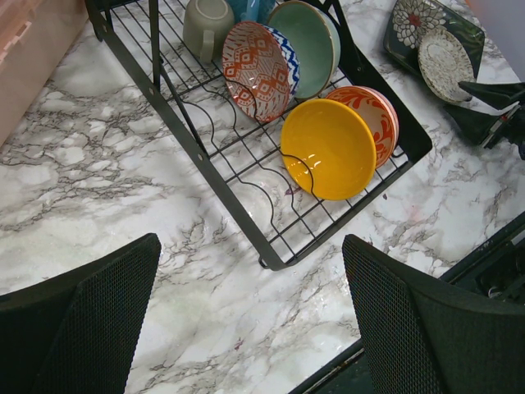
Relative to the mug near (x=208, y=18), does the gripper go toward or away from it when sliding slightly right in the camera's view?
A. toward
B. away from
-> B
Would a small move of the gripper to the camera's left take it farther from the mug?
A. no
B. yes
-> A
